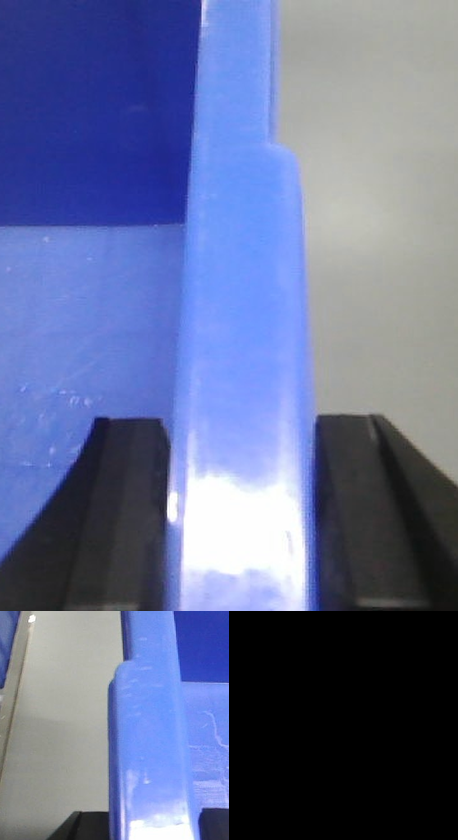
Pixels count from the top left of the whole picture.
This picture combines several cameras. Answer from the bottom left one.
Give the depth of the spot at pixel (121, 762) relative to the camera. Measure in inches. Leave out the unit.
4
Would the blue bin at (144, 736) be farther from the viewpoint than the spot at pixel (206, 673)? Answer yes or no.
no
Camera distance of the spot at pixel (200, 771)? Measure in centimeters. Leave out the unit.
30
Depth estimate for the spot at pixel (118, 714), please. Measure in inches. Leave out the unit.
4
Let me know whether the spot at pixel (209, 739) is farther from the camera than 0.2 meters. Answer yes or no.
yes
